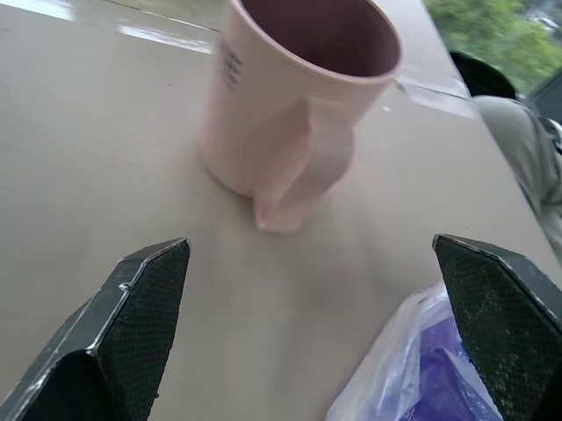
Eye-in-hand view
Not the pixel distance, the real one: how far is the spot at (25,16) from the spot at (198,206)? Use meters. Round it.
0.17 meters

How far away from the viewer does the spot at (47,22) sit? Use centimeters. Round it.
23 centimeters

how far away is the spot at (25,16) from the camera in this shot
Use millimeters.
221 millimeters

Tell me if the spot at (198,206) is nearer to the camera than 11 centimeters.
nope

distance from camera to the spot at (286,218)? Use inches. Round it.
8 inches

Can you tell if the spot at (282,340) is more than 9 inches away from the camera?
nope

